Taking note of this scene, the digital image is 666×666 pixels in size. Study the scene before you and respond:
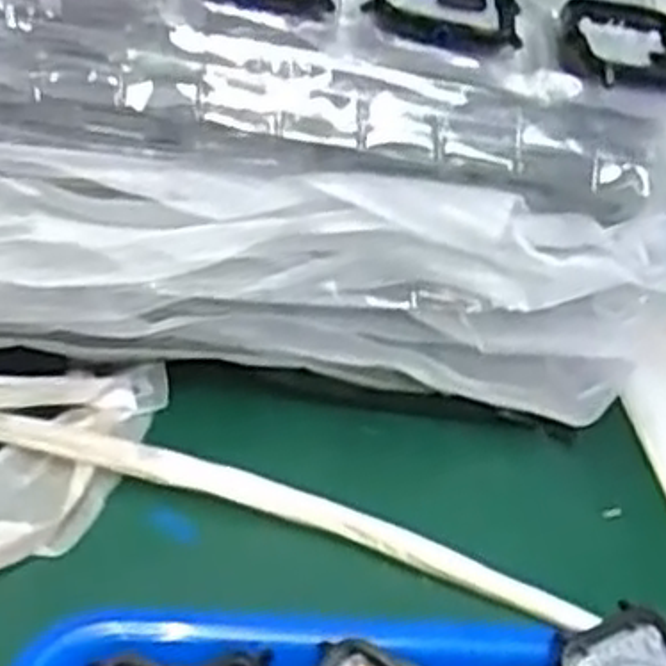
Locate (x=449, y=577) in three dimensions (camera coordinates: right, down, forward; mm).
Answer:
(36, 76, 382)

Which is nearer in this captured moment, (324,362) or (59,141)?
(59,141)

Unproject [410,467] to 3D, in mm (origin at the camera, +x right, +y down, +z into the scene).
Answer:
(28, 48, 438)

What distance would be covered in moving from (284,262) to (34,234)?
8.3 centimetres

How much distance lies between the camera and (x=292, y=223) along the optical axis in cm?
37.5

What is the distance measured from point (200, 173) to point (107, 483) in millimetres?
107

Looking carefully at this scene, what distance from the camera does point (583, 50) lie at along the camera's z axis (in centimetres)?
35.6

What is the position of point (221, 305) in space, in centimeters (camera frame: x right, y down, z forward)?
(-3.8, -0.9, 39.6)

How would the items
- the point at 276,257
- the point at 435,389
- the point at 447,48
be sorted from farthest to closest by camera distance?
the point at 435,389, the point at 276,257, the point at 447,48

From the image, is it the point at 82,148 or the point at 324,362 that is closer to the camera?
the point at 82,148

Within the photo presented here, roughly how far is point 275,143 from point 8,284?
99 millimetres

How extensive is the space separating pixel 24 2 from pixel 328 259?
0.419ft

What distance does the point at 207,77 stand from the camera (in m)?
0.350

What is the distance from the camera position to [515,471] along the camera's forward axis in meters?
0.434

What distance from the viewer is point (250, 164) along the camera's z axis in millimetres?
374

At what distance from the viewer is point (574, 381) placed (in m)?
0.424

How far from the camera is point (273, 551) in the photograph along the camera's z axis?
0.388 meters

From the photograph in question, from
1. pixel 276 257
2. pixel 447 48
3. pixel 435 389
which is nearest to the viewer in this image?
pixel 447 48

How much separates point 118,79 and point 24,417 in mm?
121

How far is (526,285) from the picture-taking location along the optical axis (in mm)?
400

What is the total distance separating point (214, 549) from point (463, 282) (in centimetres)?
12.0

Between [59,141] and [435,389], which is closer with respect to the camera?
[59,141]

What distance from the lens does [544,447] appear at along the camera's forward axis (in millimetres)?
437
